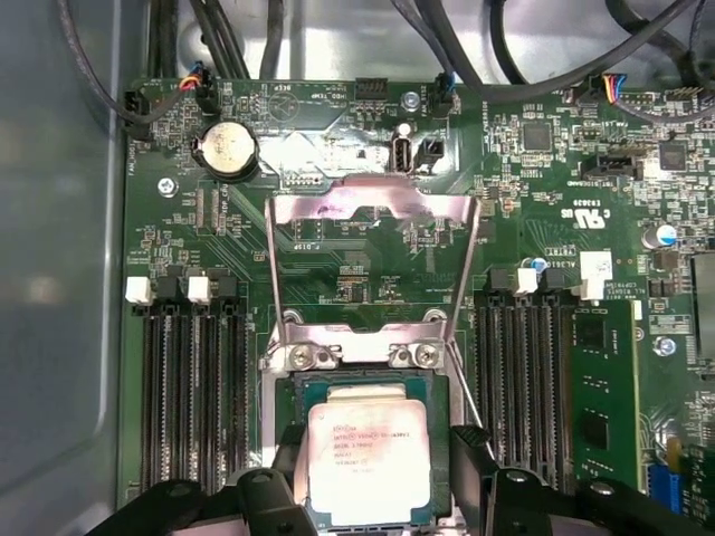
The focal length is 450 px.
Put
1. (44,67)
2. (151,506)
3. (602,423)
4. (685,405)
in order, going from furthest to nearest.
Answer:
1. (685,405)
2. (602,423)
3. (44,67)
4. (151,506)

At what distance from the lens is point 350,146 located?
0.17 m

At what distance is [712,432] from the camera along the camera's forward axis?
0.17 m

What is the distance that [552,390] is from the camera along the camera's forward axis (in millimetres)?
168

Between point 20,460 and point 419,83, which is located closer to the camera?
point 20,460

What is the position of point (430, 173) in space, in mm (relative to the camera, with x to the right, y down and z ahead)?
(30, -39, 176)

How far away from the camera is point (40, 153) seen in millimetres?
123

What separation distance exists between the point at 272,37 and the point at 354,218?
0.302 ft

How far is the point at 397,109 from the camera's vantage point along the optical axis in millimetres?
177

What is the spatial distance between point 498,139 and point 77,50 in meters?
0.15

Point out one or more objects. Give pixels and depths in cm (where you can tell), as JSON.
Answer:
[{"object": "thin wire locking lever", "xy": [464, 391]}, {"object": "green module", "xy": [604, 414], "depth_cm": 14.9}, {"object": "cpu cover", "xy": [374, 194], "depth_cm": 17.3}]

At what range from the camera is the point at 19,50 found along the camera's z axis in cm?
11.4

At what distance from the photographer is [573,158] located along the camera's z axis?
180 mm

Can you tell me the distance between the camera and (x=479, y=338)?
17.0 cm

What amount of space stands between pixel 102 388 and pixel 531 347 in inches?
6.21

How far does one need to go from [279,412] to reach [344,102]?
123 millimetres

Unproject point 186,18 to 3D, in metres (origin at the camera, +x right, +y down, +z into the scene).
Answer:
(-0.073, -0.111, 0.191)

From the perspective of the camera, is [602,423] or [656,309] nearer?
[602,423]
